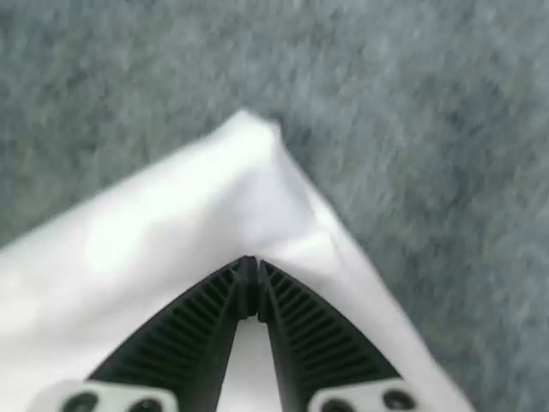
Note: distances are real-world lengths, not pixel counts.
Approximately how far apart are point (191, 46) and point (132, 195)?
1.85 inches

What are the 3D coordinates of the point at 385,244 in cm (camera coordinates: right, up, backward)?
(3.5, -1.3, -13.1)

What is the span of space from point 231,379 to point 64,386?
0.197 ft

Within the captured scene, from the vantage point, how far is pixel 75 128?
4.41 inches

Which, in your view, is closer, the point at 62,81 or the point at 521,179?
the point at 62,81

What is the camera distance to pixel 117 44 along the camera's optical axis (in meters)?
0.110

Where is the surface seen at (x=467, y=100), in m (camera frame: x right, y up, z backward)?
(0.060, 0.034, -0.126)

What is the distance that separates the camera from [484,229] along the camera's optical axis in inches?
5.28

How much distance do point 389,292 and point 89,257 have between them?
0.320 feet

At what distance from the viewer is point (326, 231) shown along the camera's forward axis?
12.4cm

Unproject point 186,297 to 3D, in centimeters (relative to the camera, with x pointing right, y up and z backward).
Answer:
(-2.6, -2.5, -10.6)

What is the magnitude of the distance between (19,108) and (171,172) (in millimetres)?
45

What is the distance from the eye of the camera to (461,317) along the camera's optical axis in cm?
13.9

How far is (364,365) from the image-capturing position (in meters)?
0.086

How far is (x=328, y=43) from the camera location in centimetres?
11.7

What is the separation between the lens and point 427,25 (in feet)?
0.395

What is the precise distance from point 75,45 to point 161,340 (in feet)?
0.275

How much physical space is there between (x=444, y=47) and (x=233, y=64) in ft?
0.218

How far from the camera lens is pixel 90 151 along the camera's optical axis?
0.373 feet
